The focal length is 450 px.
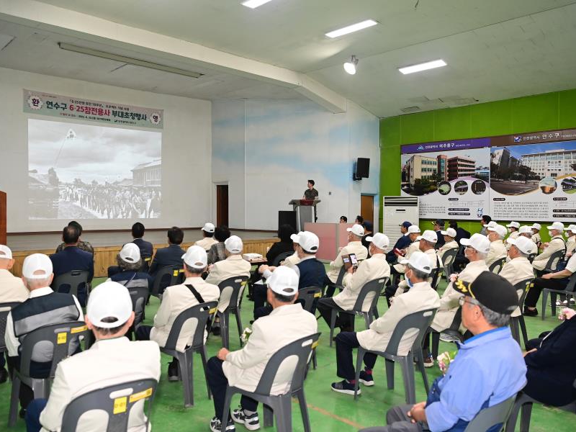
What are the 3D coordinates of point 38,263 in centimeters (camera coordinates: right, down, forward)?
(-155, 29, 273)

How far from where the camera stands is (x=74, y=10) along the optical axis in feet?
26.5

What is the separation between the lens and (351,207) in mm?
13216

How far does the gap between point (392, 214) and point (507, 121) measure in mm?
3883

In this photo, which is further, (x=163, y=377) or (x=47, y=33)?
(x=47, y=33)

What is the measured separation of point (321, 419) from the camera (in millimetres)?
3124

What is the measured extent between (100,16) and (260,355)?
324 inches

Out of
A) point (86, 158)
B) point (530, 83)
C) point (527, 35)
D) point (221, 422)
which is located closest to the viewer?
point (221, 422)

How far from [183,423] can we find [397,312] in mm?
1634

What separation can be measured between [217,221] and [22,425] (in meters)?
13.3

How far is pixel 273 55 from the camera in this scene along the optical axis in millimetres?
10526

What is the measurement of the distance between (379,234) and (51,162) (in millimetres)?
10719

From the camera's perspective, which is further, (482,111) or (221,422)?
(482,111)

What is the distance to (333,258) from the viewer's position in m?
11.3

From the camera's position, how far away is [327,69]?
454 inches

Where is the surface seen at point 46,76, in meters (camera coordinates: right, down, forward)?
(-6.78, -3.91, 12.33)

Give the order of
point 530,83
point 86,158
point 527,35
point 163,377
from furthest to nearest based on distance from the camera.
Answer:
point 86,158
point 530,83
point 527,35
point 163,377

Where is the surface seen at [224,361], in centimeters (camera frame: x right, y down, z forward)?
(-38, 87, 266)

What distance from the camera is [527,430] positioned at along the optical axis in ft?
9.02

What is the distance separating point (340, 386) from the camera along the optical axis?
11.8ft

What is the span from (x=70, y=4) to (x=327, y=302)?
7.11m

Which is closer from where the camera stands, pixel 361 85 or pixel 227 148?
pixel 361 85

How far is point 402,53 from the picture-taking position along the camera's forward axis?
33.4 feet
